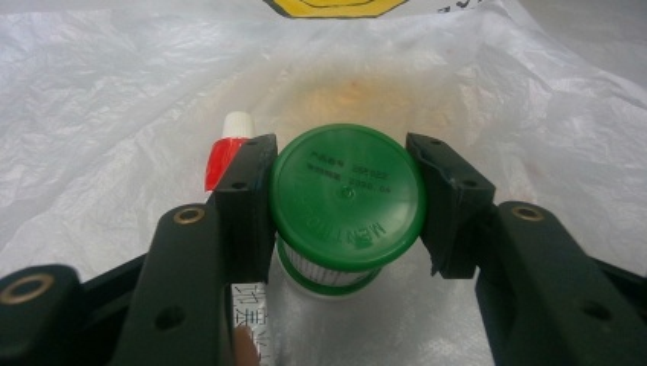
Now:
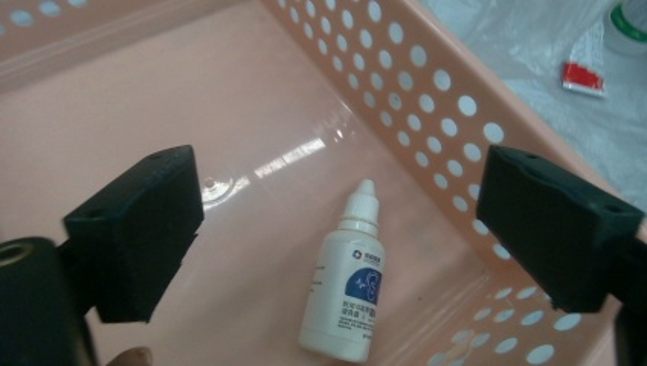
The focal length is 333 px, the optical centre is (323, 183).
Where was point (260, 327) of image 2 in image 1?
out of view
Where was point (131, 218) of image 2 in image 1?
on the gripper
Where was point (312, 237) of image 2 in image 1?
out of view
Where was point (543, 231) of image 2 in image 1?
on the gripper
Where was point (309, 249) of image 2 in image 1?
out of view
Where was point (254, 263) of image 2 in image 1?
out of view
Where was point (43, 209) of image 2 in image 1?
out of view
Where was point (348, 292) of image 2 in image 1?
out of view
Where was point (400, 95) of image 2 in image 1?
out of view
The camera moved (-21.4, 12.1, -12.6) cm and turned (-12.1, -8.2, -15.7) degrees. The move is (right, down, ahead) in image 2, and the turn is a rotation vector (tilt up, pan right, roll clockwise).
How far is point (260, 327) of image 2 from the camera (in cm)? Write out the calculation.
Same point in image 1: out of view, so can't triangulate
Depth by eye: about 15.9 cm
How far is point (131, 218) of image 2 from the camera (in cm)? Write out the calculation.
Same point in image 1: it moves with the camera, so can't triangulate
Depth by eye: about 6.6 cm
